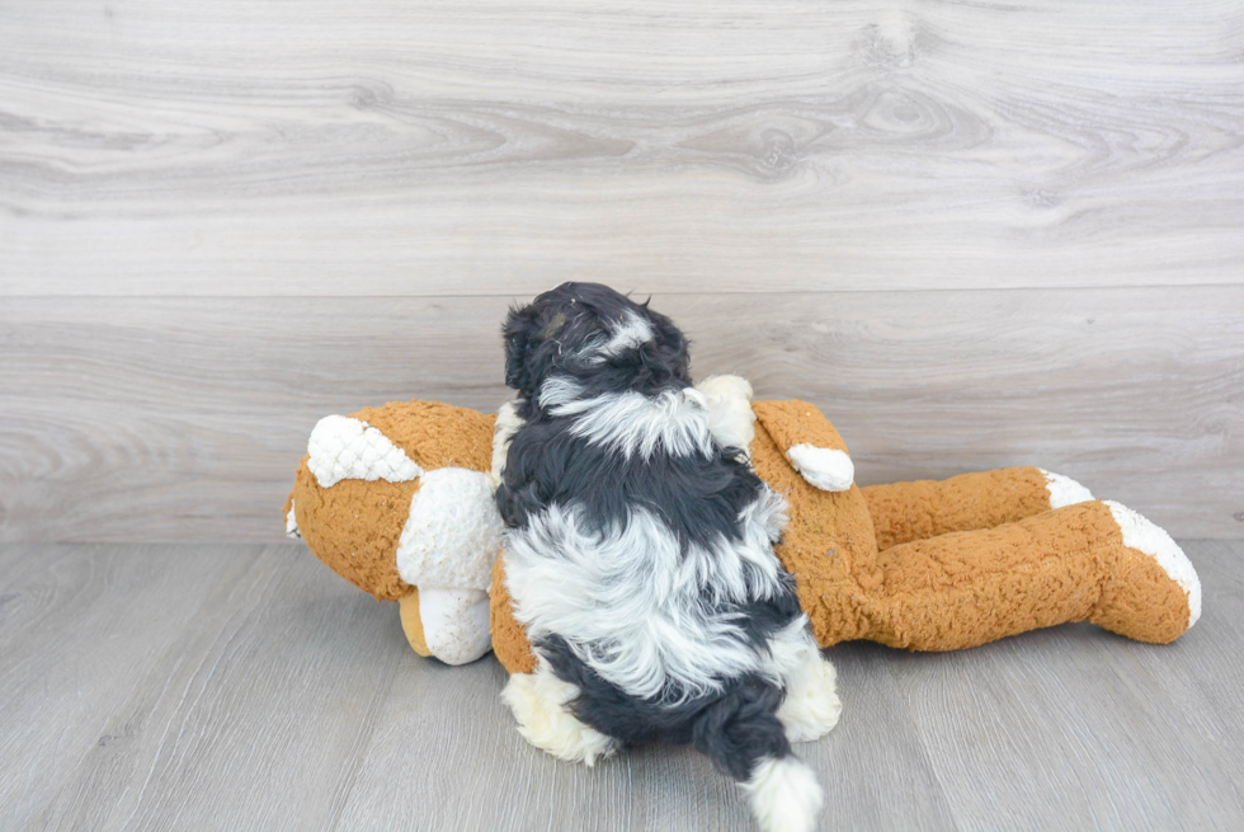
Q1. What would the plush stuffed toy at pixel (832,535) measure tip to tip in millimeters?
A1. 580

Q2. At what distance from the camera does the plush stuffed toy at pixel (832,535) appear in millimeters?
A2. 709

